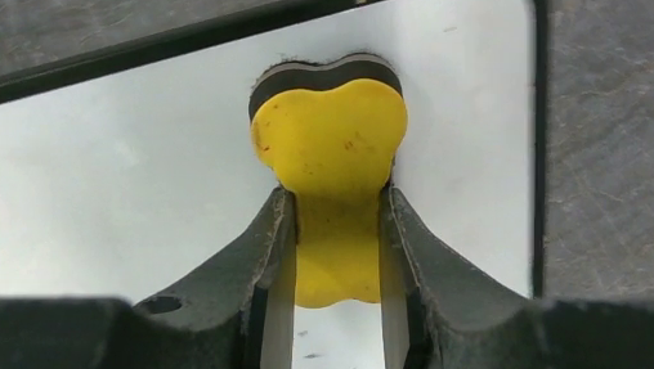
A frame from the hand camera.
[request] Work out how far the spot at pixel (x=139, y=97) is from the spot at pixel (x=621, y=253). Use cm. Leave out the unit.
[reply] 25.6
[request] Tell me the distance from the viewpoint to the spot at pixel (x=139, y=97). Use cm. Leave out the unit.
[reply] 14.2
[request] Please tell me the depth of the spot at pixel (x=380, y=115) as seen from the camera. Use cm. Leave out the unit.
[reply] 13.1
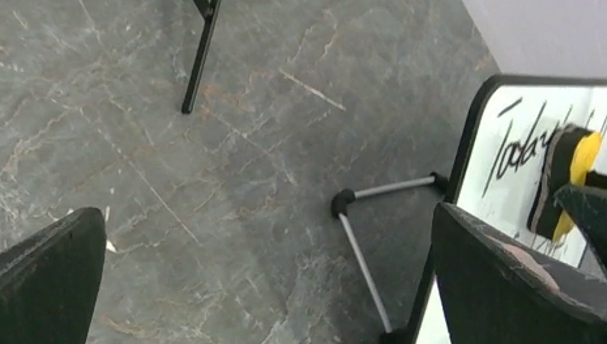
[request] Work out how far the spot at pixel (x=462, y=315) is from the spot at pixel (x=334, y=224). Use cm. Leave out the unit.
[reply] 27.5
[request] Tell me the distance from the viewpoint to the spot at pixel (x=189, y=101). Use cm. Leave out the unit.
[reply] 34.4
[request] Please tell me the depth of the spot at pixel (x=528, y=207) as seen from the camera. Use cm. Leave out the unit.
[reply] 35.6
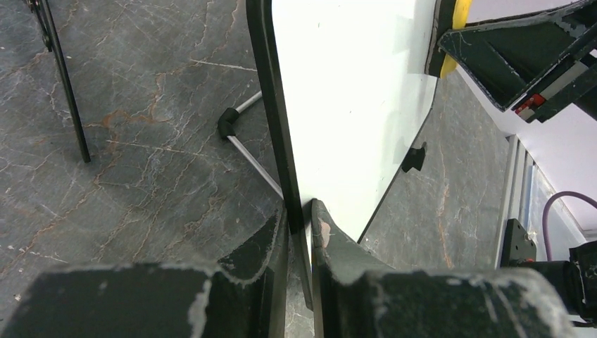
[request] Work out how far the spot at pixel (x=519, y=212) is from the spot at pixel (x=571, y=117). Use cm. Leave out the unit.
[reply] 19.8
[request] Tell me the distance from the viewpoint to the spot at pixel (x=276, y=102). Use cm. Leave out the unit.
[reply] 9.8
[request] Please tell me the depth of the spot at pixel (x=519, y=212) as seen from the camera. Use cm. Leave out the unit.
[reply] 49.3
